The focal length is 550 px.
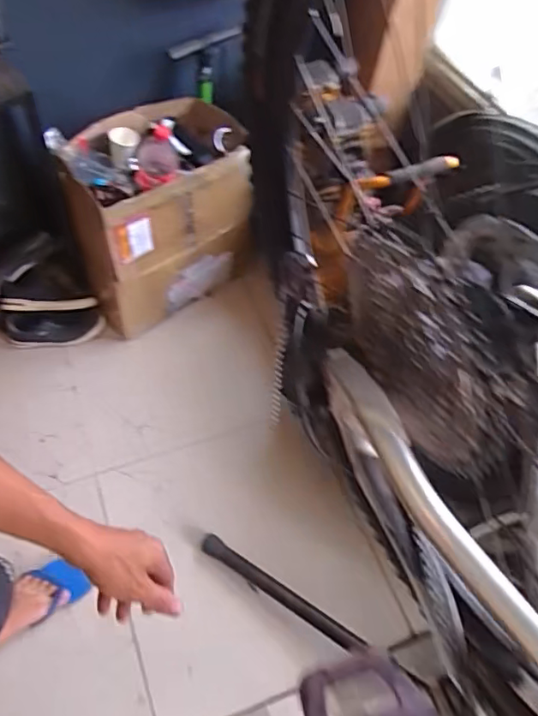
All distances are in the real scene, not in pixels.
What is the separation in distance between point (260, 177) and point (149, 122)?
14.93 inches

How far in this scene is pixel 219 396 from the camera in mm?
1519

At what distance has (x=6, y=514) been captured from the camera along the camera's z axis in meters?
0.491

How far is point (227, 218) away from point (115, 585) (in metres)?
1.051

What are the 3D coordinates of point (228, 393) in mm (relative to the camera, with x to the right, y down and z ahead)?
(-125, 93, 1522)

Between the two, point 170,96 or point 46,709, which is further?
point 170,96

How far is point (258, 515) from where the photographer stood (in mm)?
1413

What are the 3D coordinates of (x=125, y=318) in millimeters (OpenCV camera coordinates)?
(-420, -117, 1532)

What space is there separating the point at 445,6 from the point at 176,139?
2.454ft

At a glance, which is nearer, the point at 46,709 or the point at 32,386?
the point at 46,709

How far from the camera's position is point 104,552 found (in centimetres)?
53.8

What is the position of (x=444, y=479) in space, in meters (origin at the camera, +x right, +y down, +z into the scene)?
(0.133, 0.094, 0.470)

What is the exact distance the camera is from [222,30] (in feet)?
4.094

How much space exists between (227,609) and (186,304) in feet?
2.695

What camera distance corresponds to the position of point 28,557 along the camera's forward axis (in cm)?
129.6

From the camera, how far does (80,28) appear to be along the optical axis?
1.113 metres

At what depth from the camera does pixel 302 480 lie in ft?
4.756

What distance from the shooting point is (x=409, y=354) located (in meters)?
0.407

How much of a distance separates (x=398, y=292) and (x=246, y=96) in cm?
115.9

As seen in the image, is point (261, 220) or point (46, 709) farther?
point (261, 220)

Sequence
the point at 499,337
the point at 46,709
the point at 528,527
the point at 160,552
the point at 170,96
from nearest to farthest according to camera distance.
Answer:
the point at 499,337, the point at 528,527, the point at 160,552, the point at 46,709, the point at 170,96

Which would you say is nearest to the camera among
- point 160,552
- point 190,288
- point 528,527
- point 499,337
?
point 499,337

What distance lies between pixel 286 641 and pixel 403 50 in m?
1.331
